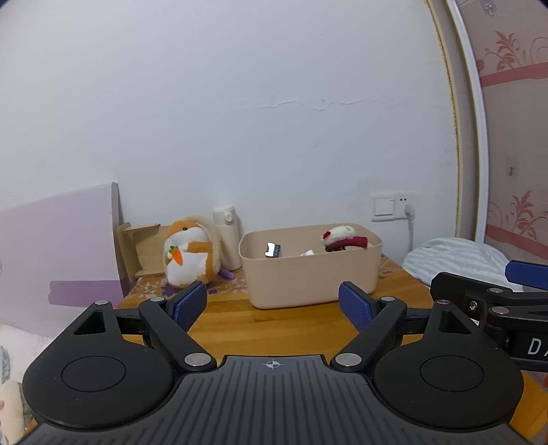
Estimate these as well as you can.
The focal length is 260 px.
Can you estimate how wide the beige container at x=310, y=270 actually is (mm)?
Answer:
Approximately 275 mm.
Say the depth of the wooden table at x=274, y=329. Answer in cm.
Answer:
About 43.8 cm.
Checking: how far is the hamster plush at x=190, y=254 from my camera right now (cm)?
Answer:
The camera is 57.3 cm from the hamster plush at x=190, y=254.
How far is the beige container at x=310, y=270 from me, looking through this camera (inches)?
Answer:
I'd say 18.4 in.
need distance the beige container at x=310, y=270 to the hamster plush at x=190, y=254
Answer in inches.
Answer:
Estimated: 11.2 in.
